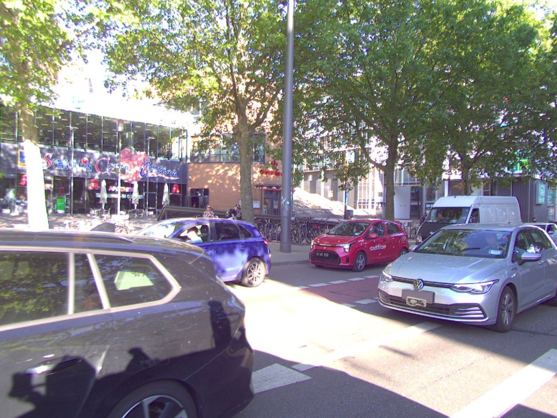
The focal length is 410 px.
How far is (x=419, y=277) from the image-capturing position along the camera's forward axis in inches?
234

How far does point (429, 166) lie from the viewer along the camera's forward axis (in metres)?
39.7

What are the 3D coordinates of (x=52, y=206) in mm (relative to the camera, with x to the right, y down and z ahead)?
(-21176, -221, 36832)

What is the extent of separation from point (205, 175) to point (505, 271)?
41.1 meters

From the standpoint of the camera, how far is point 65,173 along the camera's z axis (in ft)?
122

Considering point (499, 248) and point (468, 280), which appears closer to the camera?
point (468, 280)

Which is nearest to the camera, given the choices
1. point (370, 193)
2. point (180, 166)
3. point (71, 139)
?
point (71, 139)

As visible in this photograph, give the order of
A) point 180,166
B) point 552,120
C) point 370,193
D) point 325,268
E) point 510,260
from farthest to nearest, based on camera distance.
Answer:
point 370,193, point 180,166, point 552,120, point 325,268, point 510,260

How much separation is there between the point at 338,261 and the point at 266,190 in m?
40.8

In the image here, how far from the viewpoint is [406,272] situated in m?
6.19

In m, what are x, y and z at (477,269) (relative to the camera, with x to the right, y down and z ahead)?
(2.65, 0.78, 5.69)

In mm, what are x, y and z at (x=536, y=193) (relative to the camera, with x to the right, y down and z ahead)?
(32994, -1893, 55253)

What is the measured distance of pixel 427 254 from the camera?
663 cm

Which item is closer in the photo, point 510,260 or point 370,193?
point 510,260

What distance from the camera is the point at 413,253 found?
688 centimetres

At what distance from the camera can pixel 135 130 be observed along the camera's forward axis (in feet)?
157

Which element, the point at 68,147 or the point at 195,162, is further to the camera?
the point at 195,162

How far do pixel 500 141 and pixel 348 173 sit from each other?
40.0 feet

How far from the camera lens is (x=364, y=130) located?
28.0 m

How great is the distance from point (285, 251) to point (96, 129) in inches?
1593

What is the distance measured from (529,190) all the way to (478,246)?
5487 cm

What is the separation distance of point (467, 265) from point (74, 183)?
38.9 meters

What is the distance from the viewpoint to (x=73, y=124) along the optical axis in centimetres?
4463
